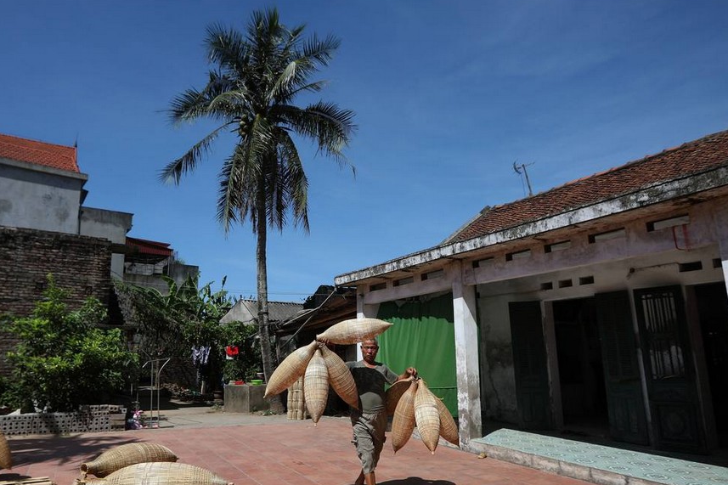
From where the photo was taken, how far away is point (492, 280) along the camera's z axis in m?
7.53

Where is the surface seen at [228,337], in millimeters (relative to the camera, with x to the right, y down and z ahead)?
(-5045, 3537, 16758)

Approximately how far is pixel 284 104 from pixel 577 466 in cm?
1146

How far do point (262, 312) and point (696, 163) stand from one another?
10252 millimetres

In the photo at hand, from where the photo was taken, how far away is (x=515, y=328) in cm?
909

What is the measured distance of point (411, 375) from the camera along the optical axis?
4.92 metres

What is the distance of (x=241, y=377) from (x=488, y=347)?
10133mm

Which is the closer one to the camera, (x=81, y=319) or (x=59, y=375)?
(x=59, y=375)

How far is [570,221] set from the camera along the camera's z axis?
6104 millimetres

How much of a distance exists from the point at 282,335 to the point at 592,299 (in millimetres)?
9513

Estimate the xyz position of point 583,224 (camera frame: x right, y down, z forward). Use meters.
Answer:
(2.73, -0.20, 6.03)

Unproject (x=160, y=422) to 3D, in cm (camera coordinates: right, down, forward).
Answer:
(-508, 450, 1108)

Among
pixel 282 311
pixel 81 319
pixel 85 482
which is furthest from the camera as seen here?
pixel 282 311

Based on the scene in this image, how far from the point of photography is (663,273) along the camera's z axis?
7.25 meters

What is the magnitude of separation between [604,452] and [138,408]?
12.8m

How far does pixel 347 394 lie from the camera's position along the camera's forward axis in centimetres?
434

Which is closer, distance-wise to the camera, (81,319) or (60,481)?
(60,481)

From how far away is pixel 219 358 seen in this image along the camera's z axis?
1692 cm

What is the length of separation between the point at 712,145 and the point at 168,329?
1655cm

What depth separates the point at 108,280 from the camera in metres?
15.1

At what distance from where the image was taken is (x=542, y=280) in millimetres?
8958

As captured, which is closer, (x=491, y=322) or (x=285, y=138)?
(x=491, y=322)

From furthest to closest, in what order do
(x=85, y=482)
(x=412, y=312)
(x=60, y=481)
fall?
(x=412, y=312) > (x=60, y=481) > (x=85, y=482)
